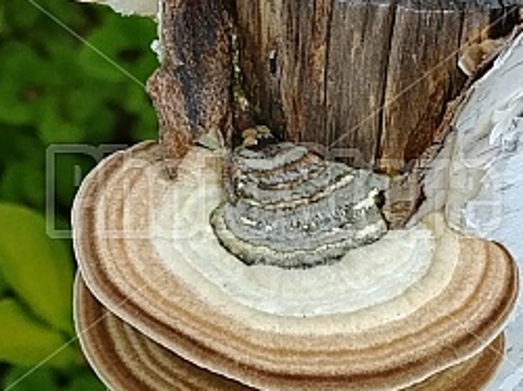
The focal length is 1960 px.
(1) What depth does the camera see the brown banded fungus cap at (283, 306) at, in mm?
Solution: 348
